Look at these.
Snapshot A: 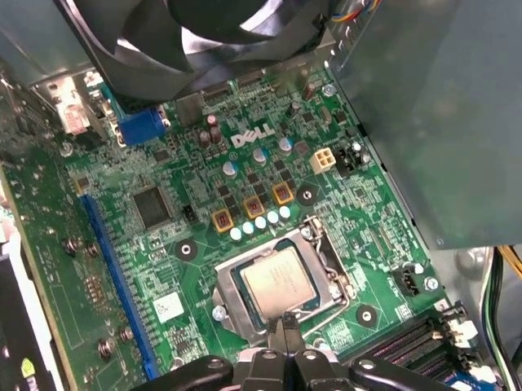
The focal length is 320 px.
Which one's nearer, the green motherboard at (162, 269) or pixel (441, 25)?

Pretty sure it's pixel (441, 25).

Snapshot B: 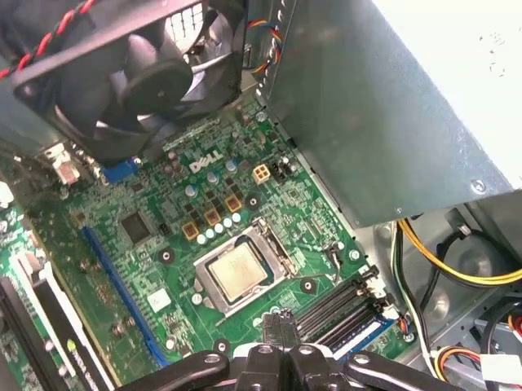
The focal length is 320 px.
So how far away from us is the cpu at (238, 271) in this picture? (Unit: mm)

Maybe 233mm.

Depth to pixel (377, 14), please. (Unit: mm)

128mm, roughly.

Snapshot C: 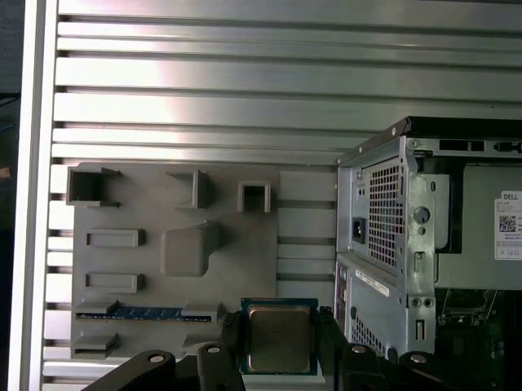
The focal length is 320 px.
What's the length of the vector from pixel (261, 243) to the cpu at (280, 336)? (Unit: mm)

About 197mm, straight-line.

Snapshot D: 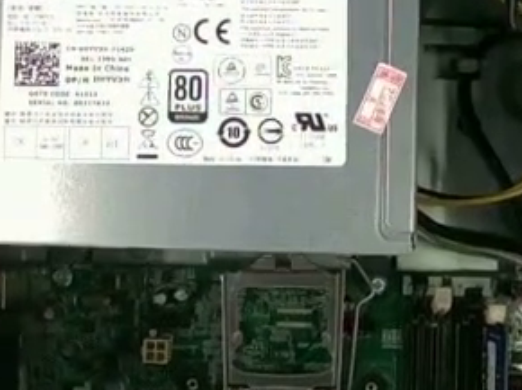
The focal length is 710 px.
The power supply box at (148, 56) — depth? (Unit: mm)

I'd estimate 161mm.

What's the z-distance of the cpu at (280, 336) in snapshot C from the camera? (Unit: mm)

The camera is 150mm from the cpu at (280, 336) in snapshot C.

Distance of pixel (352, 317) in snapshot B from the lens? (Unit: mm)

Pixel (352, 317) in snapshot B sits about 235mm away.

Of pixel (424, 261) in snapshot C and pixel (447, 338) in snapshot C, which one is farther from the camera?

That would be pixel (447, 338) in snapshot C.

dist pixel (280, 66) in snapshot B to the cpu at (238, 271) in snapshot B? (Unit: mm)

I'd say 147mm.

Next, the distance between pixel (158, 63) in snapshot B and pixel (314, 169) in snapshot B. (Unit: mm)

Roughly 160mm.

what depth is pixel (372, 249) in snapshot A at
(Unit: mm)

189mm from the camera.

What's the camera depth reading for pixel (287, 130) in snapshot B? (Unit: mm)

Pixel (287, 130) in snapshot B sits about 271mm away.

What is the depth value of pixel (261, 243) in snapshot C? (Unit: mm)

I'd say 347mm.

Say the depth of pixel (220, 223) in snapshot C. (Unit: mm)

It's 346mm away.

